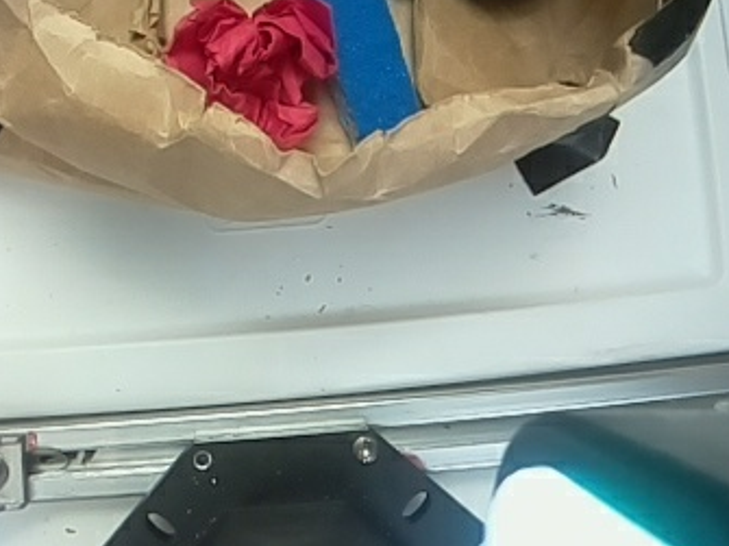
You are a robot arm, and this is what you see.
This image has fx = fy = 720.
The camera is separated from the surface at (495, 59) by 292 millimeters.
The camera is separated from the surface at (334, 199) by 158 millimeters.
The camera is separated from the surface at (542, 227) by 303 millimeters.
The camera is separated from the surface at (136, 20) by 258 millimeters.
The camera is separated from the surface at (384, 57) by 270 millimeters.
